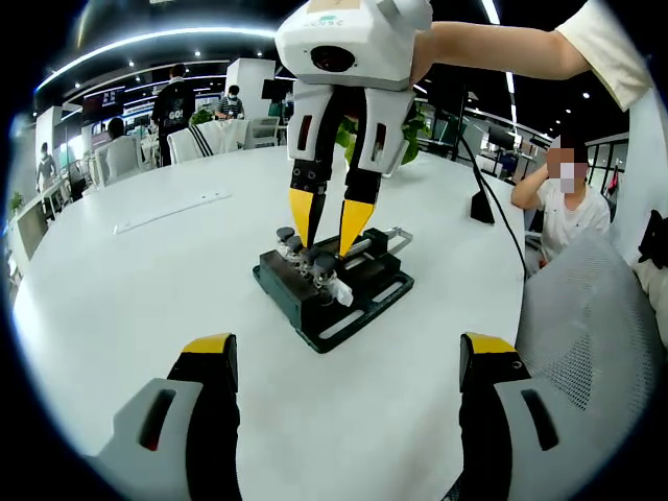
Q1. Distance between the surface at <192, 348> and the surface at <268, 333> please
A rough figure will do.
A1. Somewhere around 11 cm.

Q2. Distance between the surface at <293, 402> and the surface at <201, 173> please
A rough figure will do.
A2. Somewhere around 73 cm.

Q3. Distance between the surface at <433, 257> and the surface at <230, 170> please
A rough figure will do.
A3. Somewhere around 66 cm.

